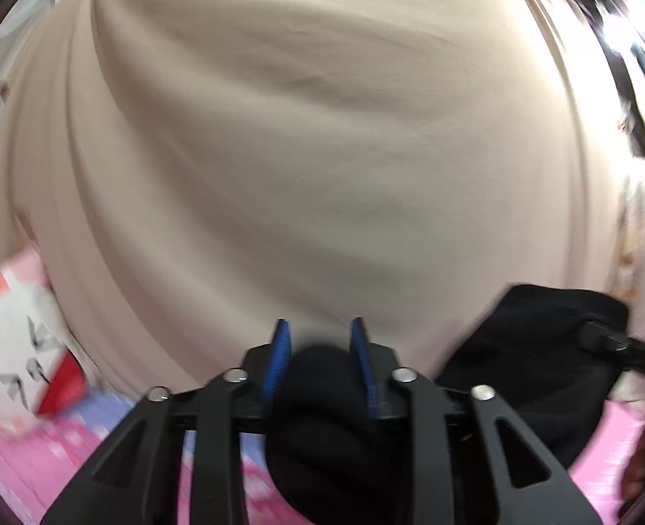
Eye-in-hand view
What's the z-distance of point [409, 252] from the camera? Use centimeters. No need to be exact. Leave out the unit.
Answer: 26
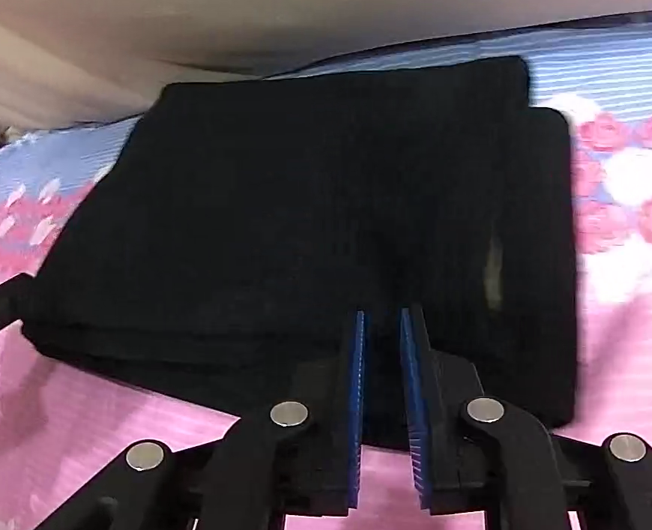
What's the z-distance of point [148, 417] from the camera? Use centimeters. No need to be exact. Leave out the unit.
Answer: 23
